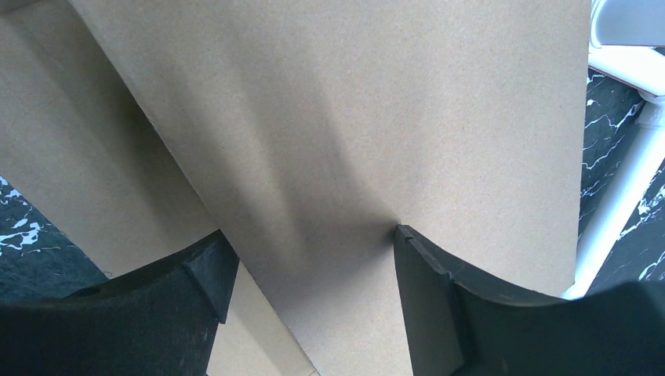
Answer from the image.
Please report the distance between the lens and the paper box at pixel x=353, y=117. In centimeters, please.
The camera is 11.5 cm from the paper box at pixel x=353, y=117.

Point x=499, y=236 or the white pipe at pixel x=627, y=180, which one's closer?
Looks like point x=499, y=236.

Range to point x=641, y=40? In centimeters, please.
Looks like 15.5 cm.

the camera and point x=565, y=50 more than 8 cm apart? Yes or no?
Yes.

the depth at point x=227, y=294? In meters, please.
I'd estimate 0.130 m.

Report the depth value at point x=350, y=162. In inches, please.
Somewhere near 4.8 in.

